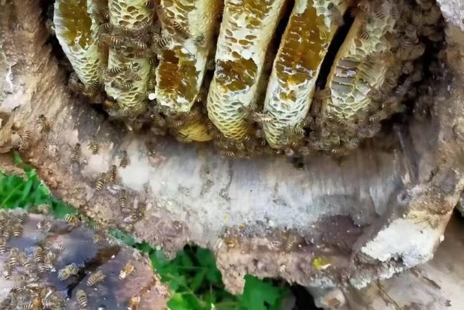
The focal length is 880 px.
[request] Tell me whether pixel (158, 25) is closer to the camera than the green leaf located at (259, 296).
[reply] Yes.
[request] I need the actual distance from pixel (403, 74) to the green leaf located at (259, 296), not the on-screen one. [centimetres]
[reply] ~30.2 centimetres
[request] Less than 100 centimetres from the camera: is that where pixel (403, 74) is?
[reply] Yes.
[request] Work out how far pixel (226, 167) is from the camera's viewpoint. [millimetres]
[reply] 728 millimetres from the camera.
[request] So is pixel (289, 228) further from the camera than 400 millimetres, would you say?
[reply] Yes.
